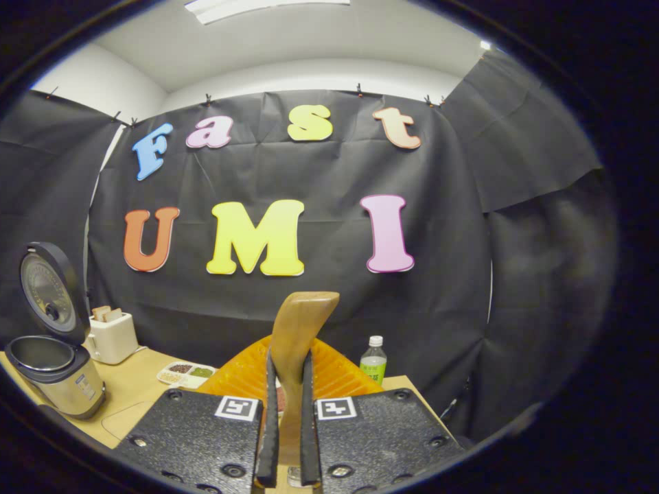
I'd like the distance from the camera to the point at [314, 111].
83.9 cm
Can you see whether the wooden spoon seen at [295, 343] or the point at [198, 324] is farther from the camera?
The point at [198, 324]
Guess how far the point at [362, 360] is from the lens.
44.5 cm
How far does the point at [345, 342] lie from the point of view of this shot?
69.3 cm
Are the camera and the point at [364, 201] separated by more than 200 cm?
No
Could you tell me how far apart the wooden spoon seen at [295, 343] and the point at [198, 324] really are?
74.9 cm
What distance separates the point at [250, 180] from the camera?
78.5 cm
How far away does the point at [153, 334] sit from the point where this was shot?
62.2 cm
